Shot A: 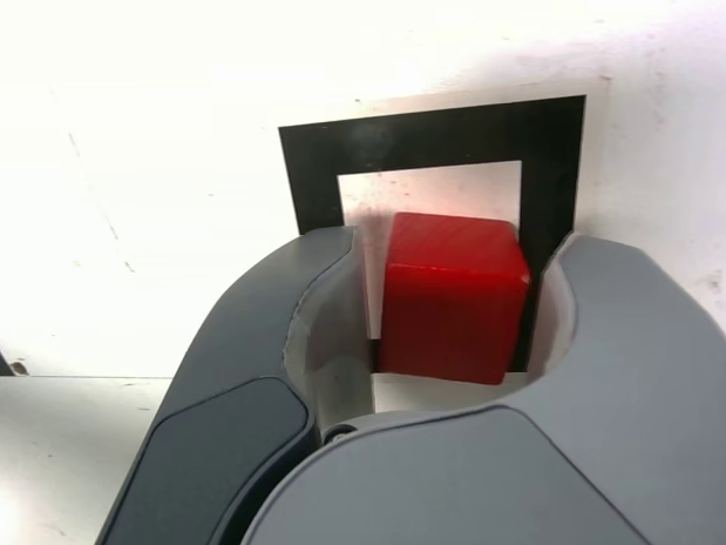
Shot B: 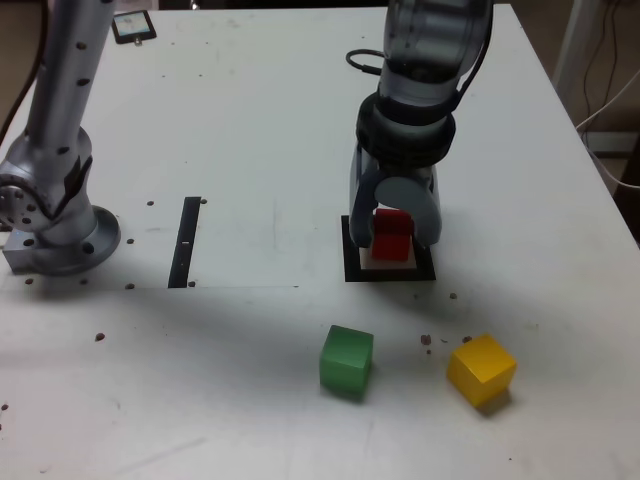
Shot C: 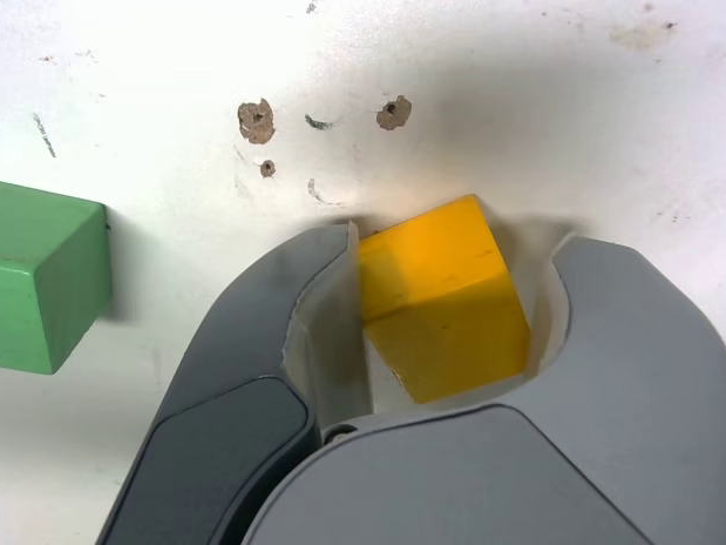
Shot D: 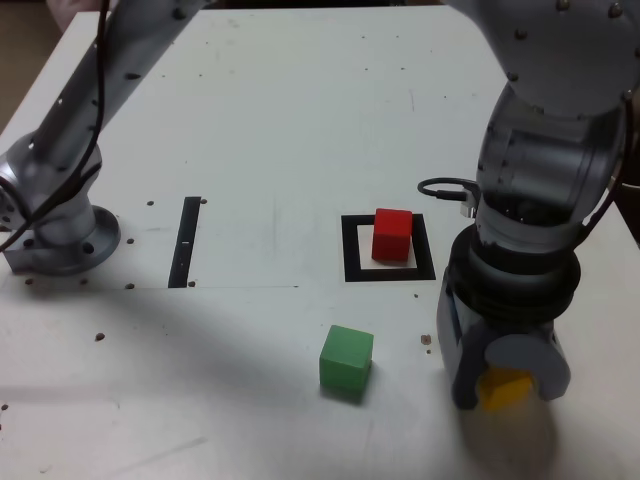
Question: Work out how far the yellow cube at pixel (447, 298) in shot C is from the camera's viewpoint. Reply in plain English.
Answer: Judging by eye, the yellow cube at pixel (447, 298) in shot C is 4.7 inches from the camera.

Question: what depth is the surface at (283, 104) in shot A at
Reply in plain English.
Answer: Along the camera's viewing axis, the surface at (283, 104) in shot A is 5.9 inches out.

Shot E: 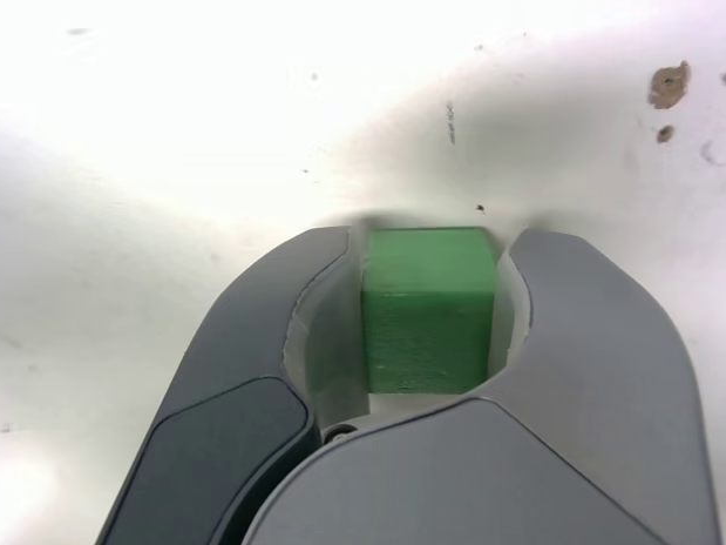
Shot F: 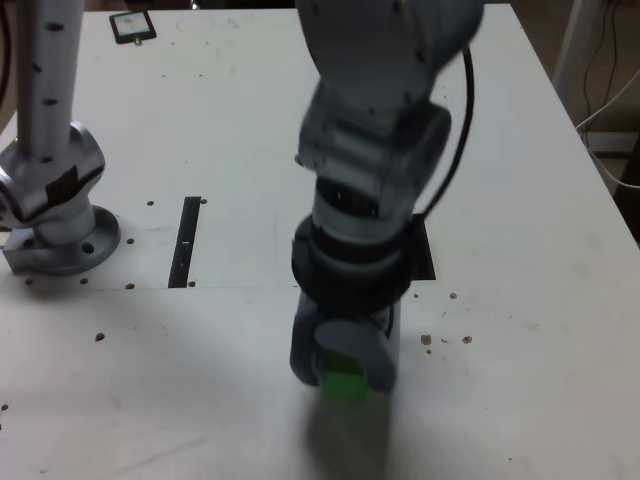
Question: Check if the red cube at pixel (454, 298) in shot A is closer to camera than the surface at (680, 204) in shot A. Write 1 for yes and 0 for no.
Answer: 1

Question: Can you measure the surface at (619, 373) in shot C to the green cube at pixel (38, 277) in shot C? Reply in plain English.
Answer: As the crow flies, the surface at (619, 373) in shot C to the green cube at pixel (38, 277) in shot C is 5.3 inches.

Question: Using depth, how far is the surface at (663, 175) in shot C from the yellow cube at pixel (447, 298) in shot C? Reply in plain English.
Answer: Going straight from the surface at (663, 175) in shot C to the yellow cube at pixel (447, 298) in shot C covers 3.2 inches.

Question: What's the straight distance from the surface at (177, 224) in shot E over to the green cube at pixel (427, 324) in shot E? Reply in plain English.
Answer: The green cube at pixel (427, 324) in shot E lies at a distance from the surface at (177, 224) in shot E of about 4.3 inches.

